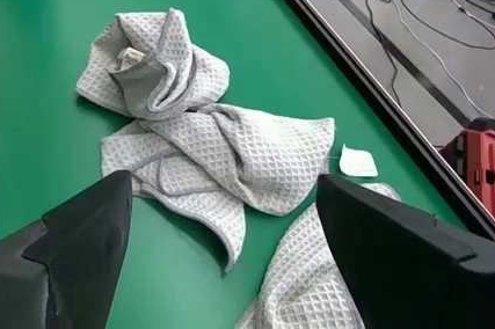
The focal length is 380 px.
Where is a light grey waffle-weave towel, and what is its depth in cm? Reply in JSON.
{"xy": [153, 85], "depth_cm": 36.7}
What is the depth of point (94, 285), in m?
0.076
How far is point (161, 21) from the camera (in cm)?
38.7
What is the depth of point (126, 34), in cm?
38.5
